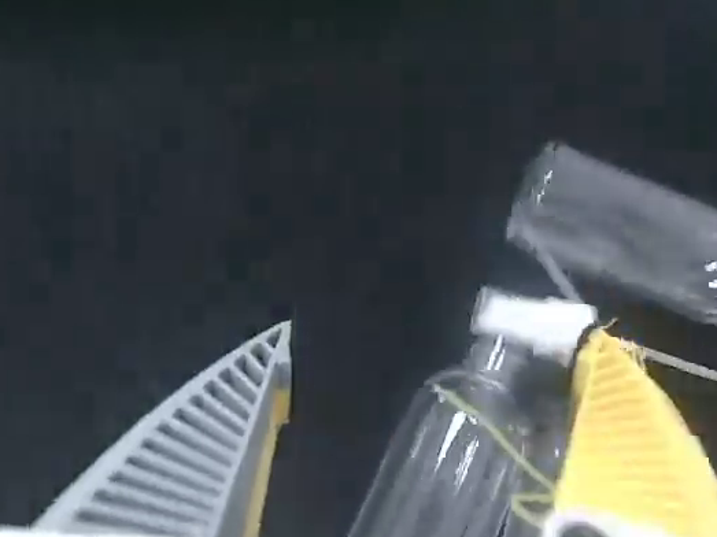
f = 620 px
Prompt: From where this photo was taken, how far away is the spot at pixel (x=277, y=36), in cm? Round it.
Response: Roughly 28 centimetres from the viewpoint.

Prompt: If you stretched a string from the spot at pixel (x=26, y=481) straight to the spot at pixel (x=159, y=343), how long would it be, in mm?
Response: The distance is about 63 millimetres.

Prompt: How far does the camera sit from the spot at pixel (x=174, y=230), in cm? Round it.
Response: 25 centimetres from the camera.

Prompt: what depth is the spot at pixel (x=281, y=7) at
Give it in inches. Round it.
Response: It's 11 inches away.

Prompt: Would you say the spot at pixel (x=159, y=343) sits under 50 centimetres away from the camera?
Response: Yes.

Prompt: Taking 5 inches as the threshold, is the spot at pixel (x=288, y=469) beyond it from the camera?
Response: Yes.

